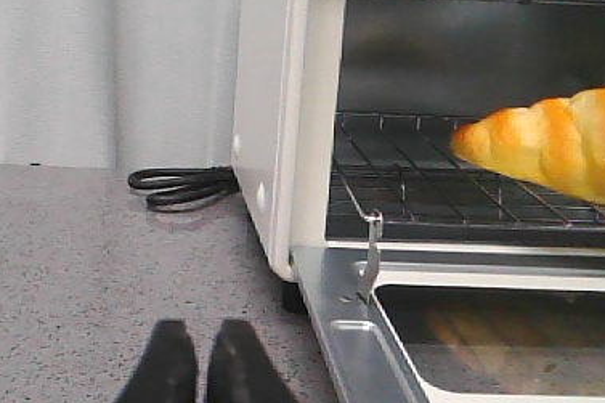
Work out how far left or right the oven seen at column 512, row 328 is from the claw.
[A] 16.4 centimeters to the right [B] 16.4 centimeters to the left
-> [A]
The bread seen at column 600, row 145, left of the hand or right of it?
[A] left [B] right
-> [B]
Along the approach vector, what's the offset from the TCP to the oven seen at column 512, row 328?
[A] 37.8 centimeters [B] 25.7 centimeters [C] 17.5 centimeters
-> [B]
